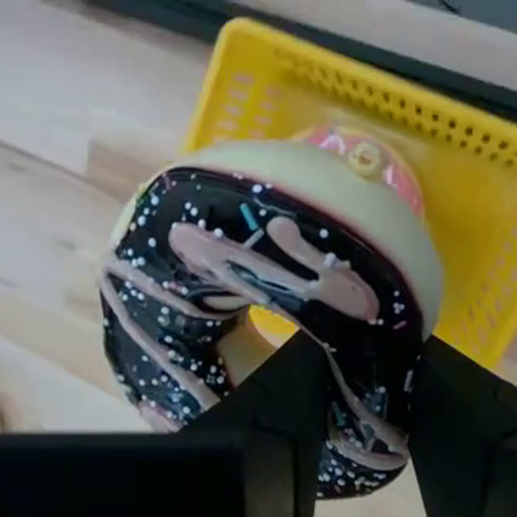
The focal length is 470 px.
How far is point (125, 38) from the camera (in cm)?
25.9
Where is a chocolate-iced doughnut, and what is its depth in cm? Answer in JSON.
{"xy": [264, 229], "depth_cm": 8.0}
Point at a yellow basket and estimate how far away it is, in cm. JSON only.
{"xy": [510, 184], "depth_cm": 21.3}
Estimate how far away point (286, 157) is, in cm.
8.6
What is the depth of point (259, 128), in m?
0.23
